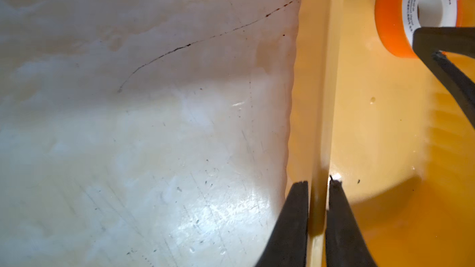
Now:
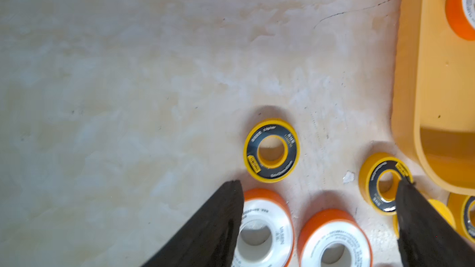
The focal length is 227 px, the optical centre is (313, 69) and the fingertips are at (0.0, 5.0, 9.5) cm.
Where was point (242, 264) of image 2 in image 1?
out of view
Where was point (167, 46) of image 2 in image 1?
out of view
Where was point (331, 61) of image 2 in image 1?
[174, 149]
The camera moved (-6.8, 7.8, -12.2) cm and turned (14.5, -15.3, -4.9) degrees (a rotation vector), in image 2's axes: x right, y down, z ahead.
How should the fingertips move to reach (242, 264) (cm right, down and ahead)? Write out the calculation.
In image 1: out of view, so can't triangulate
Depth: about 19.1 cm
Right of the camera: about -6.0 cm
Down from the camera: about 15.5 cm
Offset = (right, down, depth) - fingertips = (-6.0, 15.5, 19.1) - (0.0, 5.0, 9.5) = (-6.0, 10.5, 9.6) cm
Would the fingertips close on that exact spot? no
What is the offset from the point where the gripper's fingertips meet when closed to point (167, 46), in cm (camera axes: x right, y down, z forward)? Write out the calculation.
In image 1: out of view, so can't triangulate
Depth: about 22.3 cm
Right of the camera: about -14.3 cm
Down from the camera: about -2.1 cm
Offset = (right, down, depth) - fingertips = (-14.3, -2.1, 22.3) - (0.0, 5.0, 9.5) = (-14.3, -7.1, 12.8) cm
Would the fingertips close on that exact spot? no
